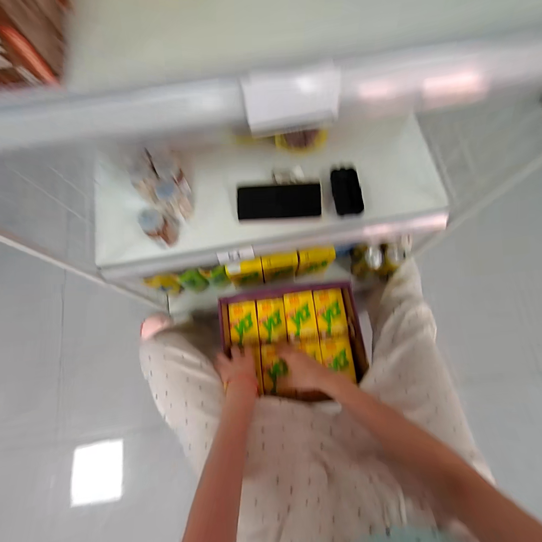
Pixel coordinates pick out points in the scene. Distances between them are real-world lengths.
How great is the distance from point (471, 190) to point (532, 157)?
12.1 centimetres

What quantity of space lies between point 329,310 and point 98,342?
89.0cm

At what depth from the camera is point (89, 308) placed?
3.441 ft

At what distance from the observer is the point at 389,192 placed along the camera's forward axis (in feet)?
2.294

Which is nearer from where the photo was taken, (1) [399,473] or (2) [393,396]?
(1) [399,473]

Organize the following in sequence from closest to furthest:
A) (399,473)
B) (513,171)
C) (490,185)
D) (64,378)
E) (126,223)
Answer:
(399,473) → (513,171) → (490,185) → (126,223) → (64,378)

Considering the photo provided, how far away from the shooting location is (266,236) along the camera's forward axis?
56.5 cm

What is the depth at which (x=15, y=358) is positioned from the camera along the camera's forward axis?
100.7 cm

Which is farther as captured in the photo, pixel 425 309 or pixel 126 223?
pixel 425 309

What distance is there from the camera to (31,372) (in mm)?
1019

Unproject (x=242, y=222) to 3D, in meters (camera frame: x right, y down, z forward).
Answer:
(-0.057, -0.096, 0.565)

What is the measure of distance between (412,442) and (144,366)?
440mm

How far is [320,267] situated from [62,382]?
96.6cm

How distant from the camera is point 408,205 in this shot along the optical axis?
0.664 m

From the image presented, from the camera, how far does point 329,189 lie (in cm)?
57.3

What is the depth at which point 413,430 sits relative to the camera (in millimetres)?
373

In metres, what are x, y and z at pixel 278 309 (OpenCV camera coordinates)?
(0.017, 0.092, 0.690)

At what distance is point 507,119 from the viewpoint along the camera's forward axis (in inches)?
16.92

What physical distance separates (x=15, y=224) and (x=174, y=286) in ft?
1.439

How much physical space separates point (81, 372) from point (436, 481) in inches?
44.04

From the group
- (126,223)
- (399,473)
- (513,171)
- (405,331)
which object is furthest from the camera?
(405,331)

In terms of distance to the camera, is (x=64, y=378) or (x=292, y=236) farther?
(x=64, y=378)

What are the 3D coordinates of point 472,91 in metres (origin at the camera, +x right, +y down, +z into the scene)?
(0.339, -0.302, 0.482)
